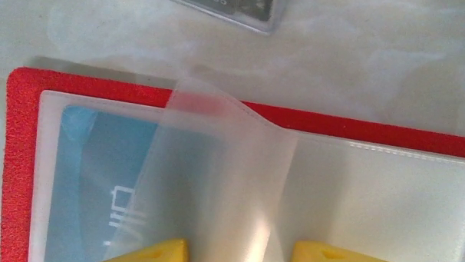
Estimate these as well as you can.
Operator: What direction should the gripper shift laterally to get farther from the card holder at column 15, row 184?
a: left
b: right
Robot: b: right
Operator: Tell me: right or left, which direction moves the gripper away from the stiffer blue card at column 93, row 184?
a: right
b: left
Robot: a: right
Operator: would the gripper's fingertips end up short of the card holder at column 15, row 184 after going 0.03 metres forward?
a: Yes
b: No
Robot: b: No
